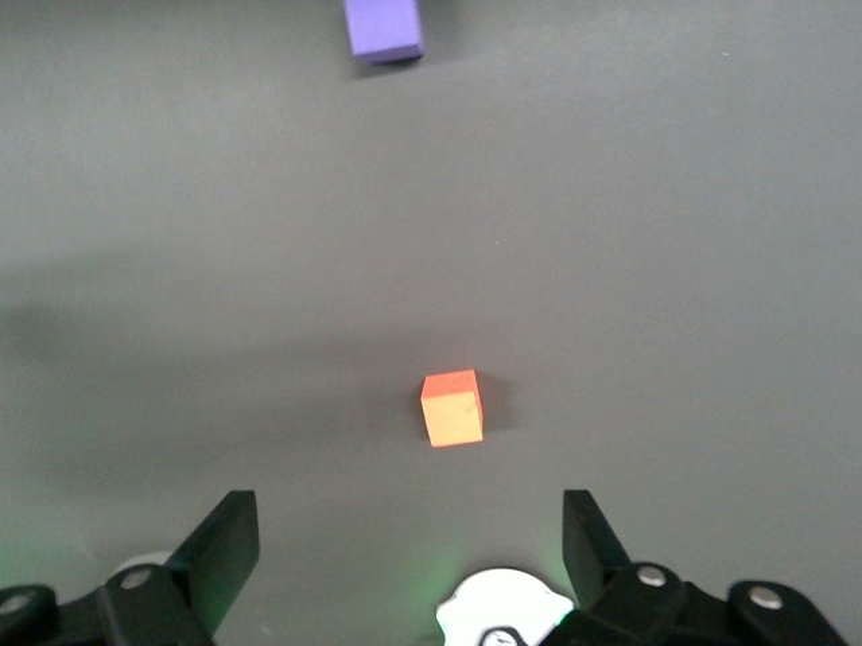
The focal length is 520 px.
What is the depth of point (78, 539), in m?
0.764
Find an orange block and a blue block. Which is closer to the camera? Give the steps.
Orange block: at (450, 396), depth ≈ 58.6 cm
Blue block: at (384, 27), depth ≈ 47.4 cm
Compare the depths: 47.4 < 58.6
Closer to the camera: blue block
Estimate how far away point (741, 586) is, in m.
0.099
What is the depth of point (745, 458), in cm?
64.2
